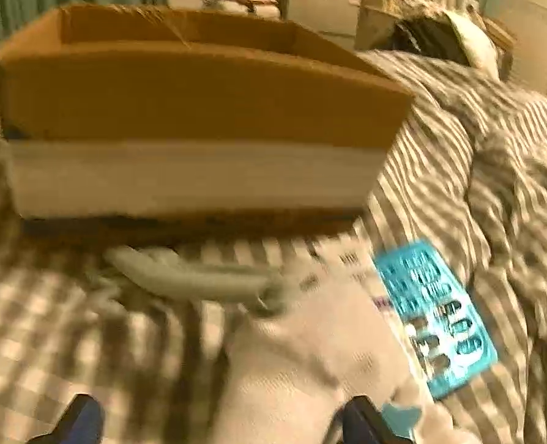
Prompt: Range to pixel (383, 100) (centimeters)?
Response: about 19.3 centimeters

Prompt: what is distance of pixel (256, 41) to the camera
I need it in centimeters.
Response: about 32.3 centimeters

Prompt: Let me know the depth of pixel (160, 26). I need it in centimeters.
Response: about 28.4 centimeters

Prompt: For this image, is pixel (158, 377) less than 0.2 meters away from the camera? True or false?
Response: true

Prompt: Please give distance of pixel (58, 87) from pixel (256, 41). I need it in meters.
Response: about 0.236 meters

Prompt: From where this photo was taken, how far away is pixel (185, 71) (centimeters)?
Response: about 14.6 centimeters

